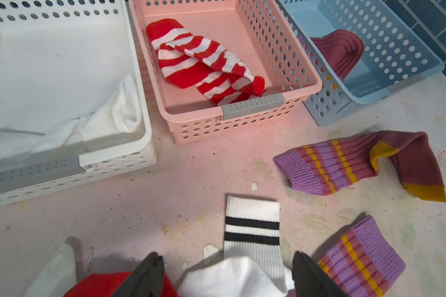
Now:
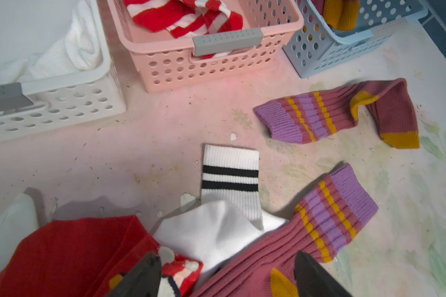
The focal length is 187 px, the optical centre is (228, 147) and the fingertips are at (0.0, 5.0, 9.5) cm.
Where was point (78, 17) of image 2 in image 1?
[124, 90]
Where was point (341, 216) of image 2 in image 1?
[366, 273]
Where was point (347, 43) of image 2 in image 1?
[365, 103]
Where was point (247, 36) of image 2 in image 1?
[270, 102]
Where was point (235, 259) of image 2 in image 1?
out of view
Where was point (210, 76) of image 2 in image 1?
[233, 129]
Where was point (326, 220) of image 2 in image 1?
[350, 278]
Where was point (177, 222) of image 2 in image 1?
[201, 276]
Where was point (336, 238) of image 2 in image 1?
out of view
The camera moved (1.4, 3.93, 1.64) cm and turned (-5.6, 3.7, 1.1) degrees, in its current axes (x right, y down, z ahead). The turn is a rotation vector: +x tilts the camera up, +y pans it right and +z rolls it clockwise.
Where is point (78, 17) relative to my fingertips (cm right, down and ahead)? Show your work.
In image 1: (124, 90)
Lens distortion: small, but non-square pixels can throw off triangulation
Depth ≈ 18.5 cm
Right of the camera ≈ -14.8 cm
Down from the camera ≈ -12.1 cm
From the fingertips = (right, down, depth) − fingertips = (-14.8, -12.1, 18.5) − (0.0, 5.0, 9.5) = (-14.8, -17.1, 9.0) cm
Between the fingers? no
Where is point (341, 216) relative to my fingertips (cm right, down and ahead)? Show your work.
In image 1: (366, 273)
Lens distortion: small, but non-square pixels can throw off triangulation
Depth ≈ 24.7 cm
Right of the camera ≈ 15.0 cm
Down from the camera ≈ 8.4 cm
From the fingertips = (right, down, depth) − fingertips = (15.0, 8.4, 24.7) − (0.0, 5.0, 9.5) = (15.0, 3.4, 15.2) cm
Between the fingers? no
